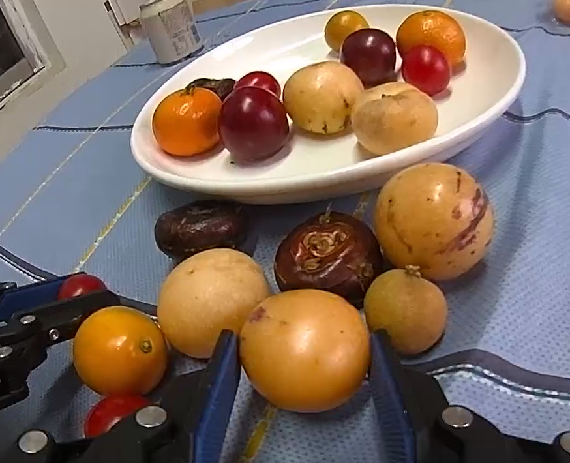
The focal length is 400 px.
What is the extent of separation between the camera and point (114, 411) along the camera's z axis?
119 mm

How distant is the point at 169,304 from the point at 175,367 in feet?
0.100

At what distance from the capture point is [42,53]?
1.185 metres

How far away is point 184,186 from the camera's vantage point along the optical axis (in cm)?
18.2

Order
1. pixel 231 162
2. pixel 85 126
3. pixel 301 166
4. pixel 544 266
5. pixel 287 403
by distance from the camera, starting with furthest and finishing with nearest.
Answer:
pixel 85 126
pixel 231 162
pixel 301 166
pixel 544 266
pixel 287 403

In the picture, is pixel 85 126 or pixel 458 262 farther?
pixel 85 126

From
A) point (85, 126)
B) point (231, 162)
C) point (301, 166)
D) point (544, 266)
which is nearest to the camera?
point (544, 266)

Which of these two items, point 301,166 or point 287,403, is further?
point 301,166

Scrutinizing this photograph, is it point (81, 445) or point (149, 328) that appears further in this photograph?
point (149, 328)

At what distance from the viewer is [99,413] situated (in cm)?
11.9

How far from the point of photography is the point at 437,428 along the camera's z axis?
0.071 meters

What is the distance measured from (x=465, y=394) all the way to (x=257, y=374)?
66 millimetres

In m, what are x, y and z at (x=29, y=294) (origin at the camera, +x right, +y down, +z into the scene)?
(-0.132, 0.031, 0.175)

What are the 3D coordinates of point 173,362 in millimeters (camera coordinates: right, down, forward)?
(-48, 55, 158)

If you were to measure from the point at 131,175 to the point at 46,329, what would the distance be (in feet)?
0.549

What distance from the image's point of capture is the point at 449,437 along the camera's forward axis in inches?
2.69

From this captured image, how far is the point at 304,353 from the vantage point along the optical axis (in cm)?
10.5

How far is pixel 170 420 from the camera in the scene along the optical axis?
0.248 ft

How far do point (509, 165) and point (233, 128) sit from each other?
5.82 inches

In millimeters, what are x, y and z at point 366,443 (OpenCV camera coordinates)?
(26, 68, 115)

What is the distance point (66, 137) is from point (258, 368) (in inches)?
16.49

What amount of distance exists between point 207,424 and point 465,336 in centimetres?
9.2

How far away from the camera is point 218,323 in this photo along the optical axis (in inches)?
5.49
